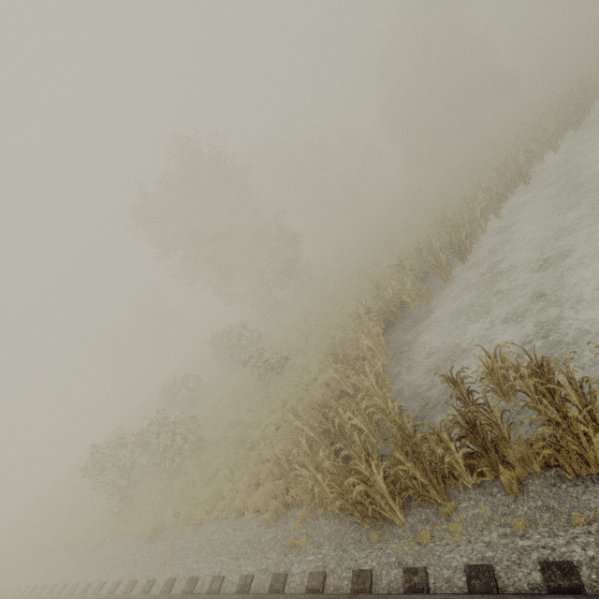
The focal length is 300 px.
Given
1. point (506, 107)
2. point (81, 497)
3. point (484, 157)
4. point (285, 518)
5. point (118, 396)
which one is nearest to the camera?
point (285, 518)

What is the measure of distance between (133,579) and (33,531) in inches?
737

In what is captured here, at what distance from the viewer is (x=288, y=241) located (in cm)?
2872

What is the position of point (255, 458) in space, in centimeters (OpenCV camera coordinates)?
(-166, 607, 1145)

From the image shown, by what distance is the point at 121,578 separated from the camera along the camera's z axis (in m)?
9.88

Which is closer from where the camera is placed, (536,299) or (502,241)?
(536,299)

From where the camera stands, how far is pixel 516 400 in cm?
739

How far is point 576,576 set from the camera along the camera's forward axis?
392 cm

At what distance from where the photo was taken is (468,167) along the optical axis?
28.5 metres

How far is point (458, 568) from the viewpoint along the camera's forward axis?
477 cm

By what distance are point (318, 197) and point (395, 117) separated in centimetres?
1458

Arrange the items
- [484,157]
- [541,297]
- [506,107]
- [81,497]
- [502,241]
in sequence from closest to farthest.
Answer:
[541,297], [502,241], [81,497], [484,157], [506,107]

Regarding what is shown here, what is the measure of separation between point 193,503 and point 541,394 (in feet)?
39.5

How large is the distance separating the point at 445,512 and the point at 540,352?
5212mm

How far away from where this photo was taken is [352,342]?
569 inches

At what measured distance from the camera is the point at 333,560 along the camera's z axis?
20.0ft

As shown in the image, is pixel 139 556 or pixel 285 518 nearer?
pixel 285 518

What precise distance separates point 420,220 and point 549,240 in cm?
1323

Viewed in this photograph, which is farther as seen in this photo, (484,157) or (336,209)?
(336,209)
